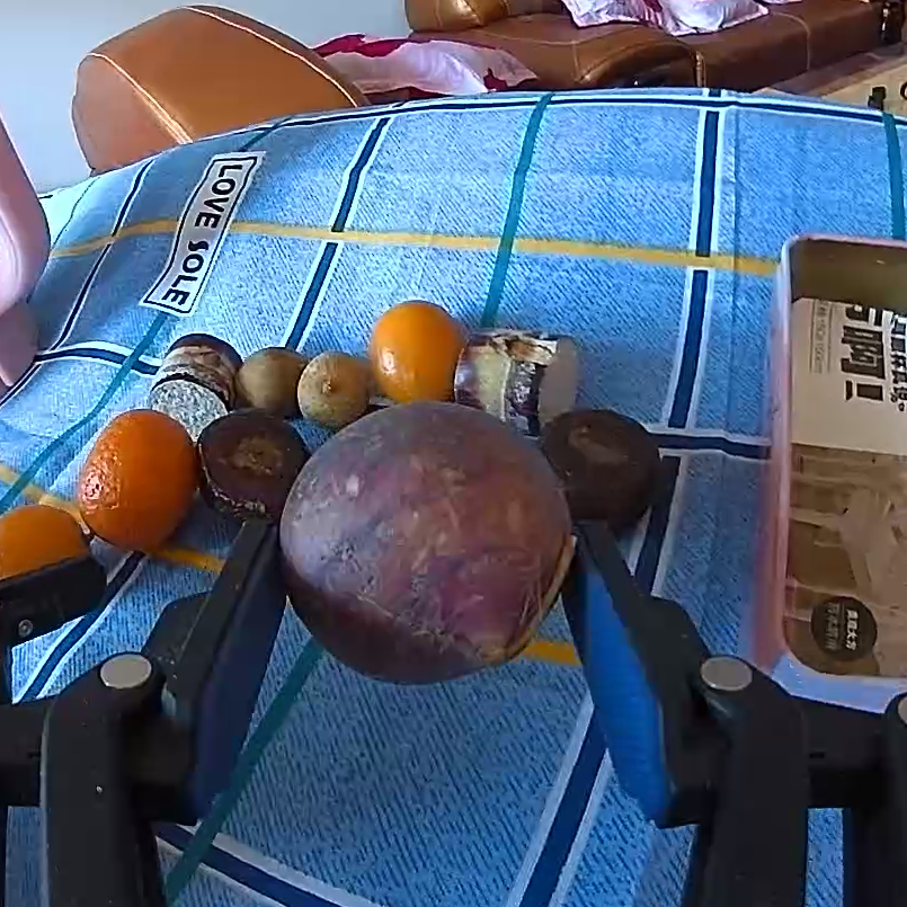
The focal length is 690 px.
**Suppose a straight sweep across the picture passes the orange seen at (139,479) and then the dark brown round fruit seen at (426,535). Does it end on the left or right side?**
right

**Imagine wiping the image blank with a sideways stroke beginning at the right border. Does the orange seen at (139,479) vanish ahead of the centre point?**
no

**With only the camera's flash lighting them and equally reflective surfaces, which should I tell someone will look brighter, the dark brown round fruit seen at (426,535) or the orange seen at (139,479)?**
the dark brown round fruit

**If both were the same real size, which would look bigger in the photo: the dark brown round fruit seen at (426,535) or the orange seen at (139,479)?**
the dark brown round fruit

